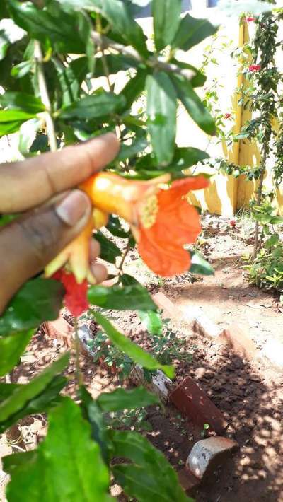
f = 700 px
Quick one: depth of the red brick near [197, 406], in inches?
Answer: 74.1 inches.
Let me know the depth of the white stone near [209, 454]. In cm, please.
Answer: It's 173.4 centimetres away.
